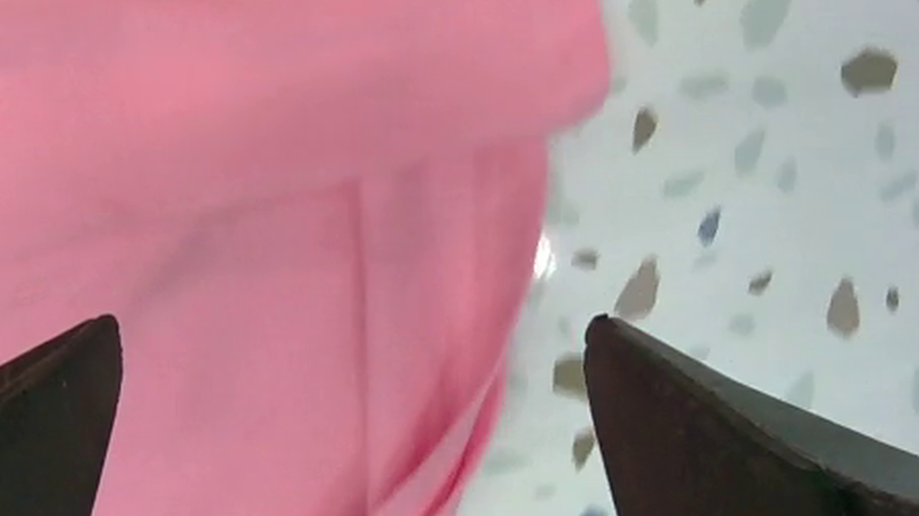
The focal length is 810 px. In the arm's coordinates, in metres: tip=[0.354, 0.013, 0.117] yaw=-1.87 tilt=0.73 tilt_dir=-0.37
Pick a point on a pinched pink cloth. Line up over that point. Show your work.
Pinched pink cloth: pixel (226, 91)
Where the gripper would land: (331, 247)
Gap right in the image ≈ -0.033 m
Gap up in the image ≈ 0.049 m
Image right, in the arm's axes = (cos(yaw), sin(yaw)) = (cos(-1.87), sin(-1.87)) = (-0.295, -0.956)
Image up, in the arm's axes = (-sin(yaw), cos(yaw)) = (0.956, -0.295)
Move = gap right × image right + gap up × image up = -0.033 × (-0.295, -0.956) + 0.049 × (0.956, -0.295) = (0.057, 0.017) m
New position = tip + move = (0.354, 0.013) + (0.057, 0.017) = (0.411, 0.030) m
Distance to move = √(0.057² + 0.017²) = 0.059 m
Lined up to begin with (within 0.02 m)? 0.059 ≥ 0.02, so no
